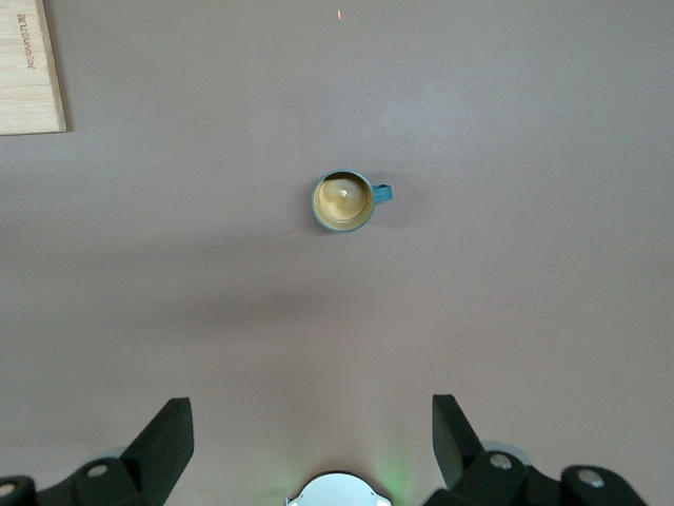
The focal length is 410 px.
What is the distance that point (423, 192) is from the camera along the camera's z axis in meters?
0.61

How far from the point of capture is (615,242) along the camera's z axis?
0.62m

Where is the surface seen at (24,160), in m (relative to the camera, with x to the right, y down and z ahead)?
(-0.482, -0.144, 0.617)

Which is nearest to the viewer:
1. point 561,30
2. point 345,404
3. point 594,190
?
point 561,30

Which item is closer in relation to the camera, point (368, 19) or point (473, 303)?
point (368, 19)

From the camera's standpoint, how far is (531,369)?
2.183ft

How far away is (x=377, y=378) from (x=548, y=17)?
0.59 m

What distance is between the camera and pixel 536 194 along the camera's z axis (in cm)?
60.8

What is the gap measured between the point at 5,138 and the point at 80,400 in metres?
0.44

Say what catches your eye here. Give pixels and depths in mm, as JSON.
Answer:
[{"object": "cup", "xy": [343, 199], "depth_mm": 613}]

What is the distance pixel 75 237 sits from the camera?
0.64 metres

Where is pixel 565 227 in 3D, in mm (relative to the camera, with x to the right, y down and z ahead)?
(343, -42, 616)

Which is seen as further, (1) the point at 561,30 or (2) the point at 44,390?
(2) the point at 44,390

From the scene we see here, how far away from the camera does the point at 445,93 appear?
582mm

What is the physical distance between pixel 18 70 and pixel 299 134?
41.2 centimetres

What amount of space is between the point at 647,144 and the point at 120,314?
2.795 ft

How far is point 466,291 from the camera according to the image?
642 millimetres

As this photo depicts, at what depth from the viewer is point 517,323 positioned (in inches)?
25.59
